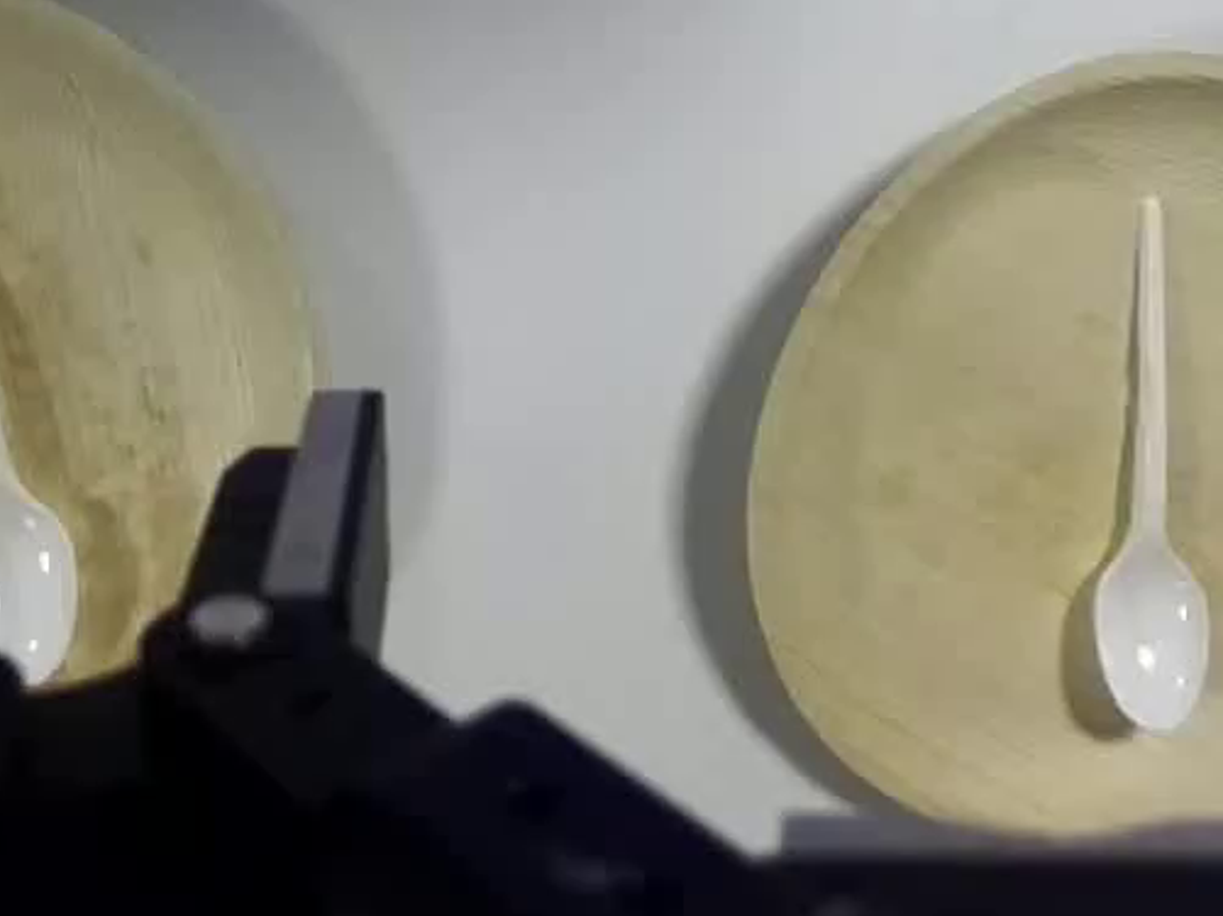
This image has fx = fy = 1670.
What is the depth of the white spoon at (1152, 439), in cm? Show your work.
Real size ~ 16.7 cm
Edges: (1152, 196), (1152, 731)
Size in pixels = 731 - 196 = 535 px
Distance from the camera = focal length * real size / size in pixels = 1670 * 16.7 / 535 = 52.1 cm
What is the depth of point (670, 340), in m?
0.52
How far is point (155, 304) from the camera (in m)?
0.50
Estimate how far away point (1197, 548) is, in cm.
53.1
